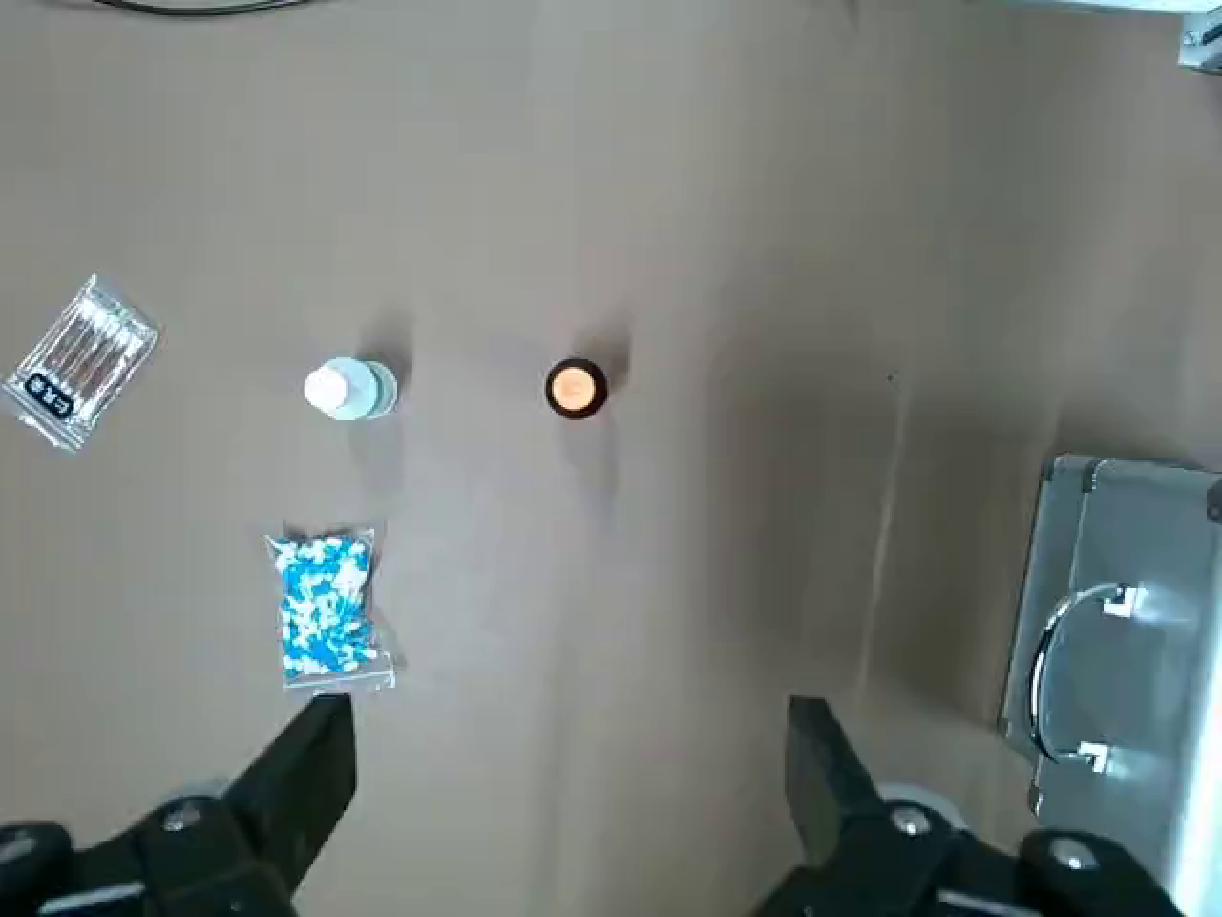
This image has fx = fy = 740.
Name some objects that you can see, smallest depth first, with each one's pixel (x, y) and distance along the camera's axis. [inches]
- white bottle: [342, 388]; 20.0 in
- silver foil packet: [63, 386]; 23.5 in
- blue and white packet: [331, 640]; 23.8 in

